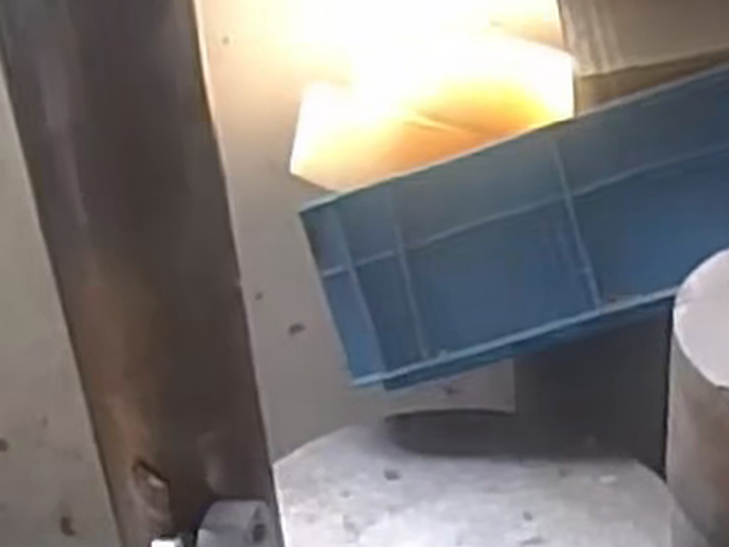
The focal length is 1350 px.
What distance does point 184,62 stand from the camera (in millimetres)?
429

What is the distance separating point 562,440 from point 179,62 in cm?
48.3

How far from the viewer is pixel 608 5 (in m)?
0.804

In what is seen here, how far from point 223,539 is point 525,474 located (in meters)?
0.356

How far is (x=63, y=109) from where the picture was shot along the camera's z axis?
0.426 m

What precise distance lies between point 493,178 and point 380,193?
66 mm

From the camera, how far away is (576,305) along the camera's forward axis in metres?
0.778

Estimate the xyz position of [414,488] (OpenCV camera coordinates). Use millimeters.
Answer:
(29, 125, 779)

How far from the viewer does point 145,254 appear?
17.62 inches

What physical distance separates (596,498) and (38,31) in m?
0.463

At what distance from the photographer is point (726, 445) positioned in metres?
0.457

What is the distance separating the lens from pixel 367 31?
1.041 m

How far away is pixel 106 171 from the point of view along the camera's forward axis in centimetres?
43.5

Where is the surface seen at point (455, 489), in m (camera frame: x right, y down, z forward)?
(0.052, 0.125, 0.776)

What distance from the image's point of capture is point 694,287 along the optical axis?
50.9 centimetres

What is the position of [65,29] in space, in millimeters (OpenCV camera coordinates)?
(-91, -73, 414)
